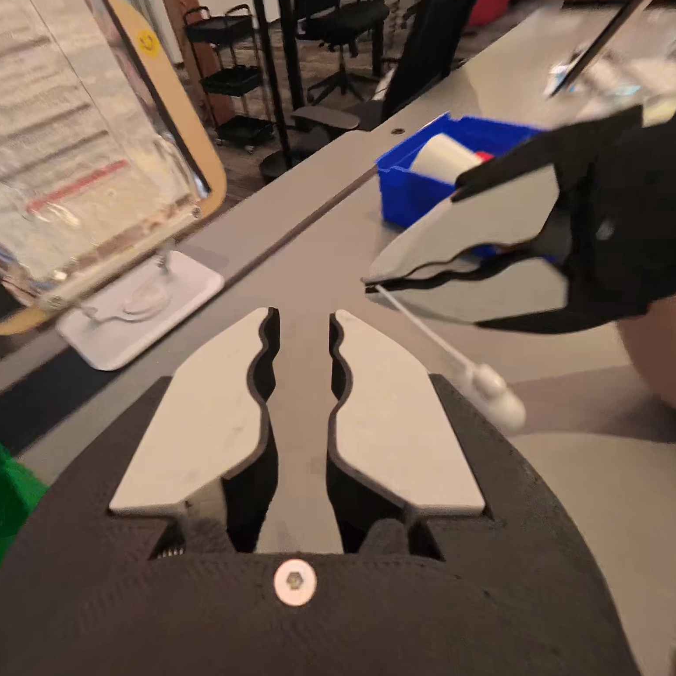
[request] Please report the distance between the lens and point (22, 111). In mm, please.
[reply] about 307 mm
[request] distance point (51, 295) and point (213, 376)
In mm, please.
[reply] about 370 mm
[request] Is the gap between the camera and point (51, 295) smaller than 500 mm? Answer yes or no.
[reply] yes
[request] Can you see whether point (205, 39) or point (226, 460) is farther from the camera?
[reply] point (205, 39)
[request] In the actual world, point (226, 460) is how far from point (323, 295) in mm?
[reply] about 464 mm
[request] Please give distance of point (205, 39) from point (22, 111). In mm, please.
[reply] about 2354 mm
